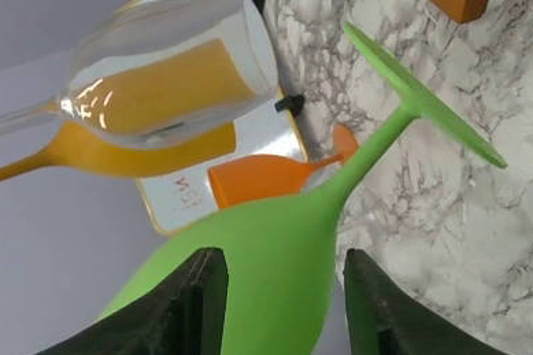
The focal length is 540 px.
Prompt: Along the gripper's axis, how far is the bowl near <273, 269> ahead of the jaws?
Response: 1.9 centimetres

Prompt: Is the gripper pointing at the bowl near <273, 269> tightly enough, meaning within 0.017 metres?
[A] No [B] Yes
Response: A

